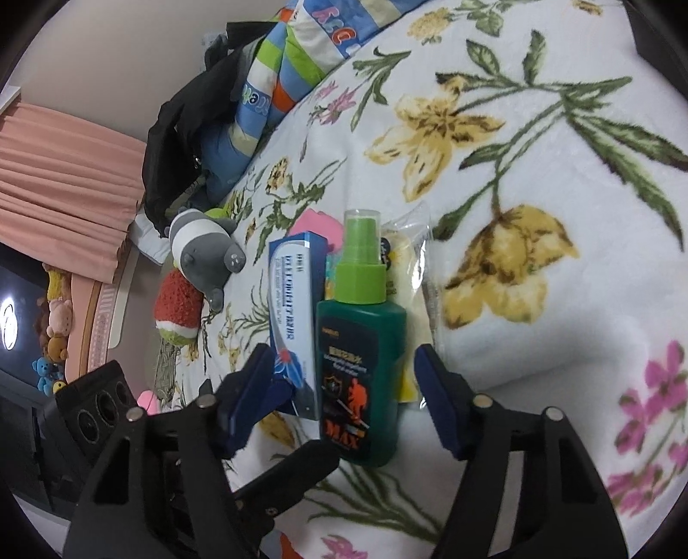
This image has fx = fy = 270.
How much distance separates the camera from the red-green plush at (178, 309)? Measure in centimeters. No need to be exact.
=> The camera is separated from the red-green plush at (178, 309) by 47 centimeters.
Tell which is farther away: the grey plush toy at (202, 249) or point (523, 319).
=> Between the grey plush toy at (202, 249) and point (523, 319), the object deeper in the scene is the grey plush toy at (202, 249).
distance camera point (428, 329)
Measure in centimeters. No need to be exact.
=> The range from the camera to point (428, 329) is 13 centimeters.
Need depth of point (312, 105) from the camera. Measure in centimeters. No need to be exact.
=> Point (312, 105) appears at a camera distance of 40 centimeters.
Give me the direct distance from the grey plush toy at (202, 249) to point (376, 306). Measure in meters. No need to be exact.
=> The distance of the grey plush toy at (202, 249) from point (376, 306) is about 0.38 meters.
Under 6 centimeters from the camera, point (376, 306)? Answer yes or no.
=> No.
